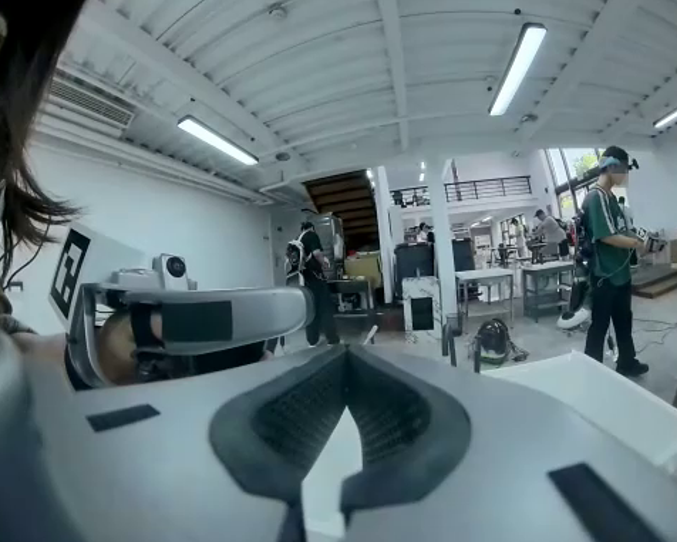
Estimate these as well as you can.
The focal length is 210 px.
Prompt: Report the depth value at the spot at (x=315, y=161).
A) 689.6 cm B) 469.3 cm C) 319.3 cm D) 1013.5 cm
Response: C)

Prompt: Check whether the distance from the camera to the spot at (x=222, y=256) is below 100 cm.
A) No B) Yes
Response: A)

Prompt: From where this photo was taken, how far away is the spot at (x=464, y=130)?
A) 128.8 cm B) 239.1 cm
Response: B)

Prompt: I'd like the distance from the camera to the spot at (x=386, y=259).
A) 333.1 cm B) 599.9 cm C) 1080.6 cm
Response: A)

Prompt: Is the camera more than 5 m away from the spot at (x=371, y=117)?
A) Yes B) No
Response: B)

